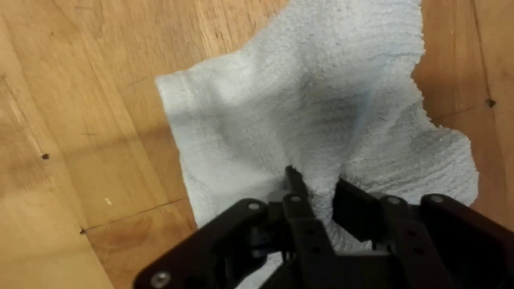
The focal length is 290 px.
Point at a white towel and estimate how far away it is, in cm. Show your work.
Position in the image: (240, 116)
Opposite edges: (182, 176), (421, 92)
Span in pixels = sqrt((421 - 182)**2 + (176 - 92)**2) = 253 px
Actual span ~ 15.2 cm
Distance from the camera = focal length * actual span / span in pixels = 290 * 15.2 / 253 = 17.4 cm
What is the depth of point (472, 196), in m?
0.175
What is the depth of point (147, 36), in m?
0.196
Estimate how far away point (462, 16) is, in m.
0.177
